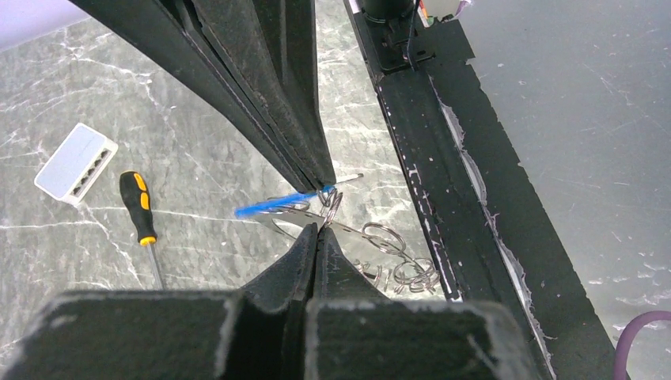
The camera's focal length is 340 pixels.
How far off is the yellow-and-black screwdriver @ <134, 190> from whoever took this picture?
42.5 cm.

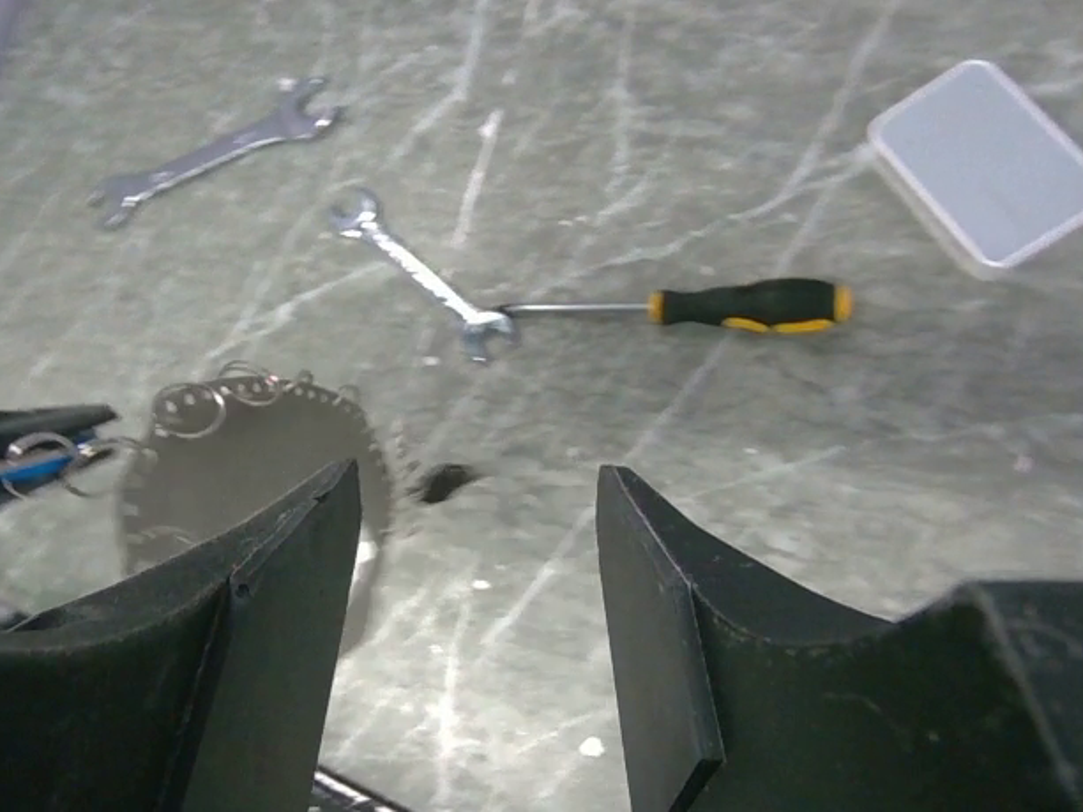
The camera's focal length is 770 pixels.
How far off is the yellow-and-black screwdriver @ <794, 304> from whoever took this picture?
40.2 cm.

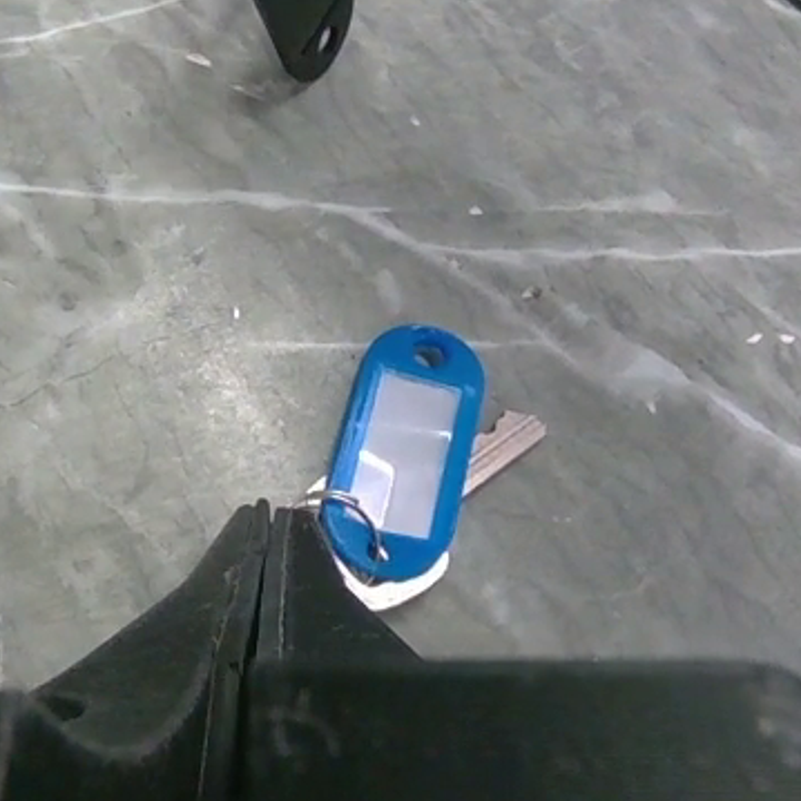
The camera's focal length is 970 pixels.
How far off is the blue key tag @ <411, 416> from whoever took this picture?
16.7 cm.

